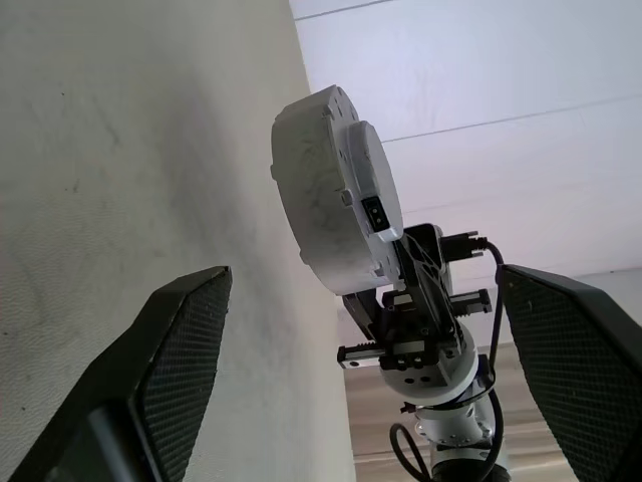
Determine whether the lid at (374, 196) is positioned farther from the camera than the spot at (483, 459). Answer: Nope
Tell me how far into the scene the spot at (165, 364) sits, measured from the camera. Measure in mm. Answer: 63
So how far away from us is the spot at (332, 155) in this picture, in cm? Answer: 13.5
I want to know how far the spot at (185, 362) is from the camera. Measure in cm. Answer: 7.2
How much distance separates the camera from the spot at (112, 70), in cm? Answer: 15.7
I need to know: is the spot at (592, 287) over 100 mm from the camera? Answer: Nope
